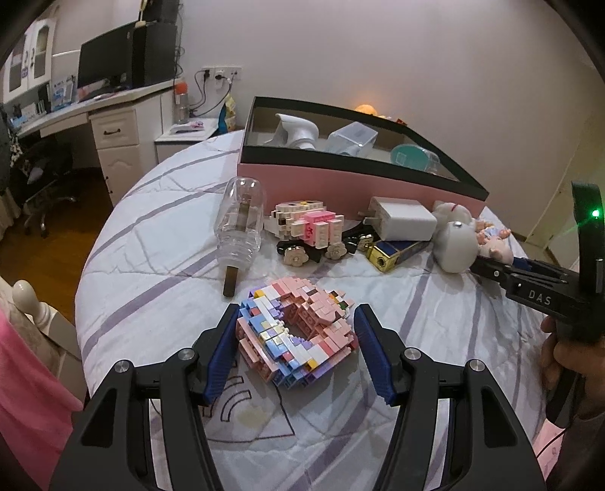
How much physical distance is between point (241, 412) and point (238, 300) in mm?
62

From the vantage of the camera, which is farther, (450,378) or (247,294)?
(247,294)

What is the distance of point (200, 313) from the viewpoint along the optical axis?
11.6 centimetres

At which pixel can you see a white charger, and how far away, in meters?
[401,219], 0.165 meters

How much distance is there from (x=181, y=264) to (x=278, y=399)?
0.098 m

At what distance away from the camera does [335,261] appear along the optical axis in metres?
0.163

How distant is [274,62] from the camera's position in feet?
3.283

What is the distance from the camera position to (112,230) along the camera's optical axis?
14.6cm

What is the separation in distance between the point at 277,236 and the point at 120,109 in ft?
3.594

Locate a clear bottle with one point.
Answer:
(240,223)

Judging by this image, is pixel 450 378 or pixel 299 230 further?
pixel 299 230

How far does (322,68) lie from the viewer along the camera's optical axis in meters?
1.030

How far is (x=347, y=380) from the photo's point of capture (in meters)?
0.102

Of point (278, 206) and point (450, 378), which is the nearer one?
point (450, 378)

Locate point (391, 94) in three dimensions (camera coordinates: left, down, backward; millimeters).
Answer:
(-581, -949, -1116)

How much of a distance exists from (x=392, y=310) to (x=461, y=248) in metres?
0.087

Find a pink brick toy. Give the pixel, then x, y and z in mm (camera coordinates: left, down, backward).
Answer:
(306,224), at (-6, -15, -144)

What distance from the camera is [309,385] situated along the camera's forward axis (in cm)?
9.8

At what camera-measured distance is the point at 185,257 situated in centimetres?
14.1

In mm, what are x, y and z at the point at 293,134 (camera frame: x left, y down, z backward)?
(3, -123, -230)
